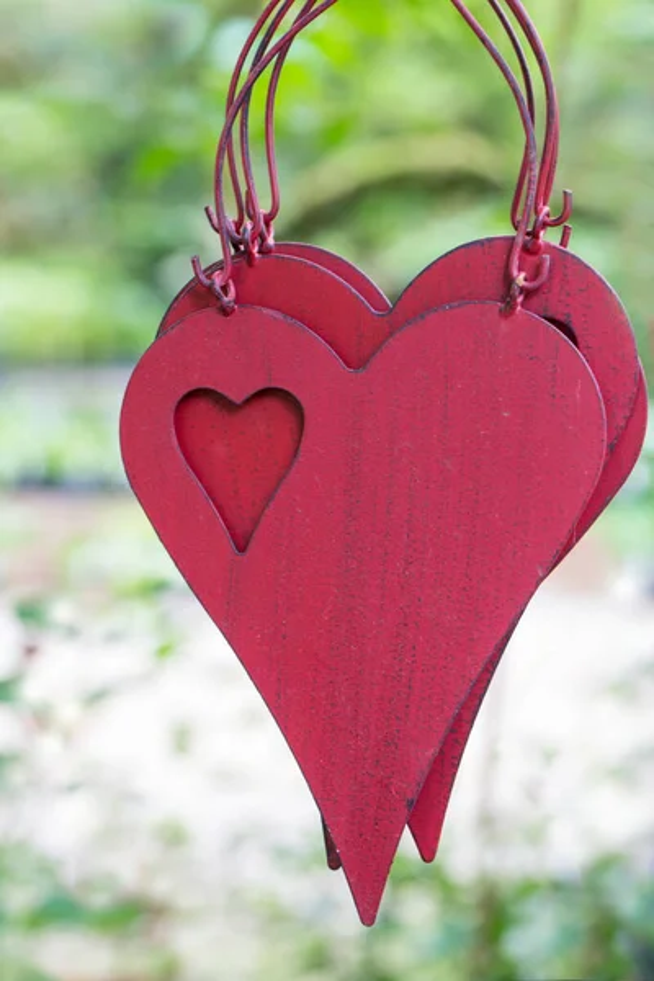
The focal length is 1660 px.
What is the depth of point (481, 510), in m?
0.400
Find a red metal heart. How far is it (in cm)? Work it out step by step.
Pixel: (555, 303)
Edges: (432, 857), (481, 244)
Apparent size = √((481 − 432)² + (857 − 244)²) = 615 px
True size ≈ 14.8 cm
Distance = focal length × true size ÷ apparent size = 1660 × 14.8 ÷ 615 = 39.9 cm
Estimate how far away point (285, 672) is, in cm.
41.5
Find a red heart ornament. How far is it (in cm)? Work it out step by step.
Pixel: (376, 530)
Edges: (362, 918), (411, 324)
Apparent size = √((411 − 362)² + (918 − 324)²) = 596 px
True size ≈ 14.5 cm
Distance = focal length × true size ÷ apparent size = 1660 × 14.5 ÷ 596 = 40.4 cm
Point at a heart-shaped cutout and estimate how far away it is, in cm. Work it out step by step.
Pixel: (239, 452)
Edges: (236, 403), (244, 551)
Apparent size = √((244 − 236)² + (551 − 403)²) = 148 px
True size ≈ 3.8 cm
Distance = focal length × true size ÷ apparent size = 1660 × 3.8 ÷ 148 = 42.6 cm
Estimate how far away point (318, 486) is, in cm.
40.5
